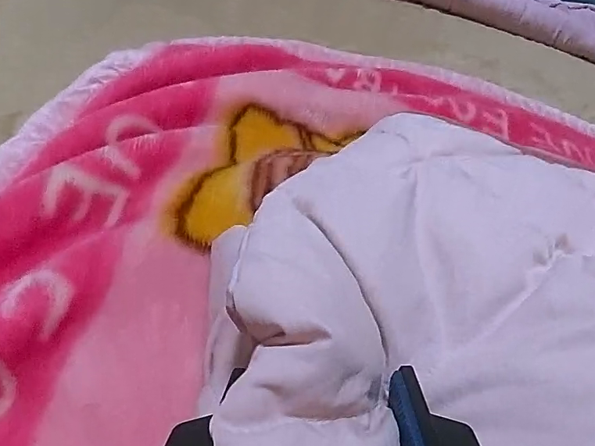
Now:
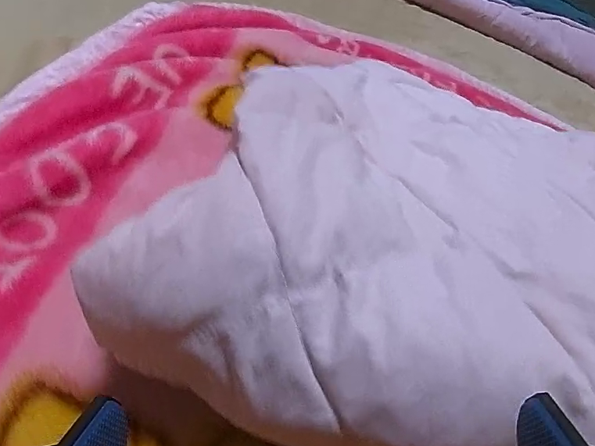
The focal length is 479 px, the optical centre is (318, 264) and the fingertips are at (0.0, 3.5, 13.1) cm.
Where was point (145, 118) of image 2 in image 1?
[88, 251]
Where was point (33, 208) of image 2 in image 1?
out of view
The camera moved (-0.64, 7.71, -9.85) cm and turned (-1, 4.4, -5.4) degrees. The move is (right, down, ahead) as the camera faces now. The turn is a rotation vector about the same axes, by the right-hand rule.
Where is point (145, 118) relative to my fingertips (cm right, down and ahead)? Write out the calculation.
In image 1: (88, 251)
Lens distortion: large, but it has little effect on this depth
Corrected for the turn = (88, 251) rotated by (1, -4.4, 5.4) degrees = (43, 218)
Disparity in x = 43 - 145 = -102 px
Pixels from centre = 43 - 318 = -275 px
Depth = (focal length · move right - pixels from centre · move ahead) / disparity = (479 · (-0.64) - (-275) · (-9.85)) / (-102) = (-306.56 - 2708.75) / (-102) = -3015.31 / (-102) = 29.6 cm
Right of the camera ≈ -11.6 cm
Down from the camera ≈ -9.8 cm
From the fingertips = (right, down, depth) - fingertips = (-11.6, -9.8, 29.6) - (0.0, 3.5, 13.1) = (-11.6, -13.3, 16.5) cm
Is that point where the fingertips would close? no
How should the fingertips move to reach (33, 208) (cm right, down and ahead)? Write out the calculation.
In image 1: out of view, so can't triangulate
Depth ≈ 21.9 cm
Right of the camera ≈ -15.0 cm
Down from the camera ≈ -2.9 cm
From the fingertips = (right, down, depth) - fingertips = (-15.0, -2.9, 21.9) - (0.0, 3.5, 13.1) = (-15.0, -6.4, 8.8) cm
Is that point where the fingertips would close? no
